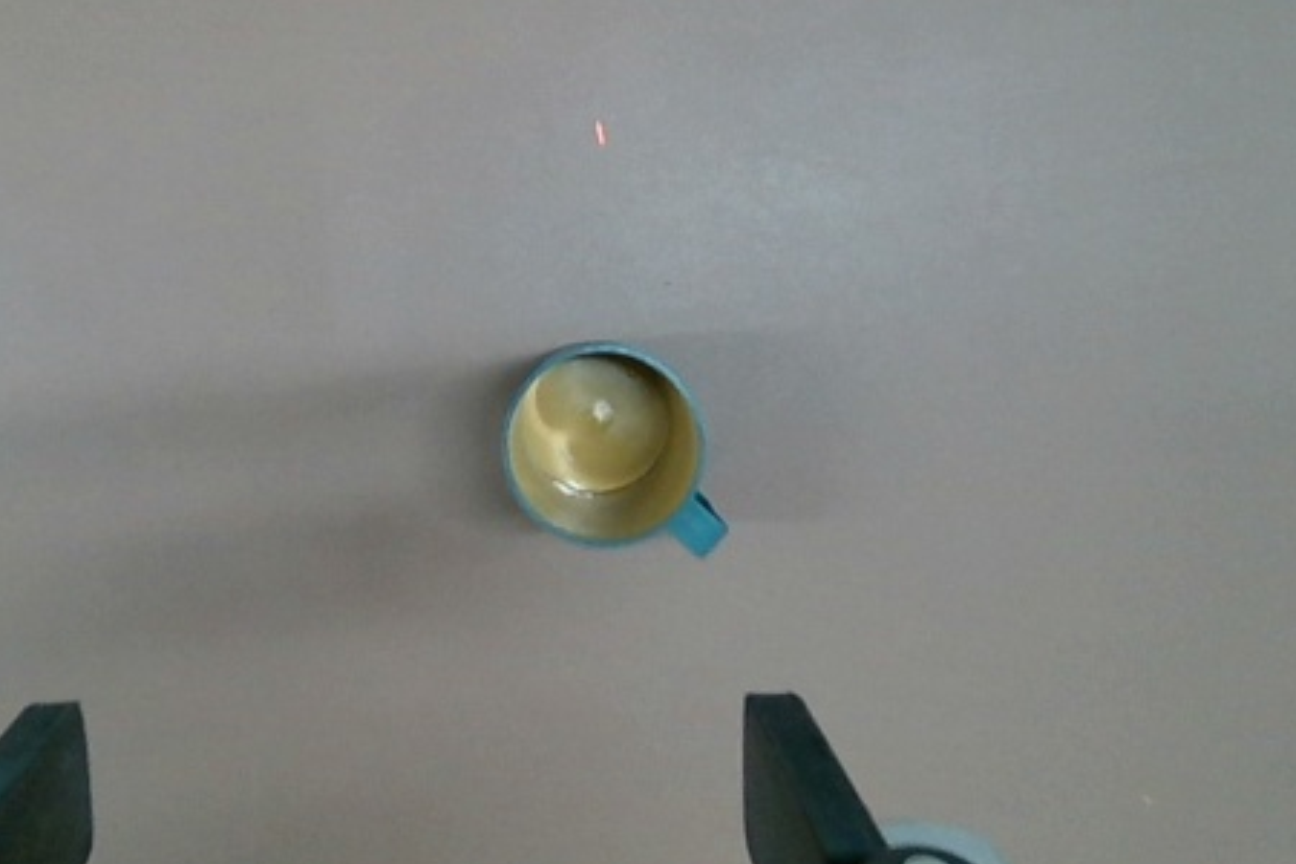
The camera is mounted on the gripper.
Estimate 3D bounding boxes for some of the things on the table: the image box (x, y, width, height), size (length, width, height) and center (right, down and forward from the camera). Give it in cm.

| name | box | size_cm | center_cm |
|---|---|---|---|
| blue mug | [501, 343, 228, 213] | [10.0, 8.8, 5.8] | [-1.9, 0.6, 51.9] |

